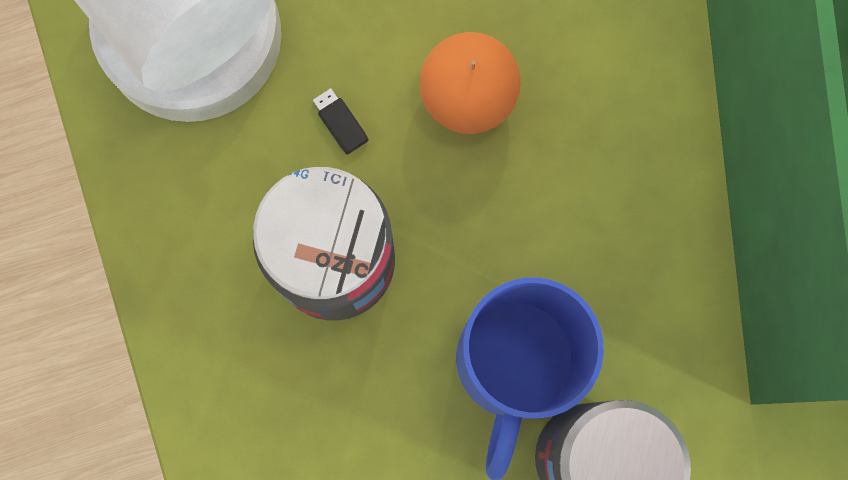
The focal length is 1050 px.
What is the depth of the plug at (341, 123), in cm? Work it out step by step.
Actual span ≈ 4.2 cm
Endpoints: (322, 94), (357, 147)
Apparent span = √((357 - 322)² + (147 - 94)²) = 64 px
Distance = focal length · actual span / apparent span = 1050 · 4.2 / 64 = 68.9 cm
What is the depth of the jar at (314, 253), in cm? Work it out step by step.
Actual span ≈ 7.5 cm
Endpoints: (278, 291), (375, 193)
Apparent span = √((375 - 278)² + (291 - 193)²) = 138 px
Distance = focal length · actual span / apparent span = 1050 · 7.5 / 138 = 57.1 cm
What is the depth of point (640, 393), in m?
0.65
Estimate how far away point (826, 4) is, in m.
0.52
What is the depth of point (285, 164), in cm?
67.5
